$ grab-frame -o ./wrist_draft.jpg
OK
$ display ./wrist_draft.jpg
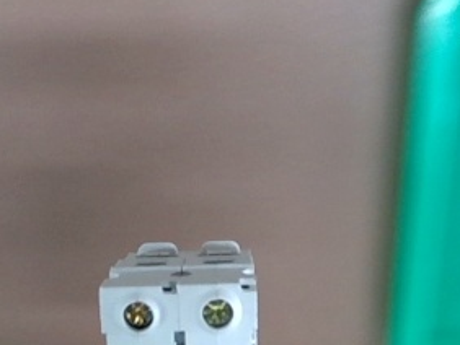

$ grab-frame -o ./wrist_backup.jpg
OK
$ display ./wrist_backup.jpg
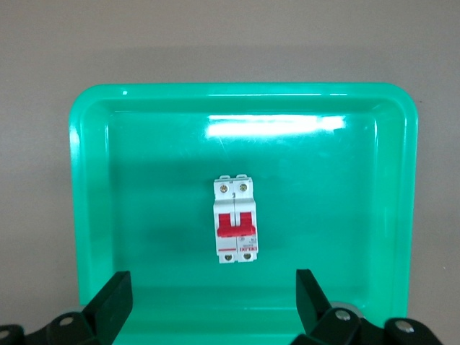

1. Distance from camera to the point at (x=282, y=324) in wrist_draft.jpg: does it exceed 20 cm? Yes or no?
Yes.
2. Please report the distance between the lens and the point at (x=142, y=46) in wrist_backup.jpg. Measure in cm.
Estimated at 28.5 cm.
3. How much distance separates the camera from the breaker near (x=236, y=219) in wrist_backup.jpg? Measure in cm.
Depth: 23.4 cm.
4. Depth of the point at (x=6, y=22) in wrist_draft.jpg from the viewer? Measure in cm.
33.6 cm or so.
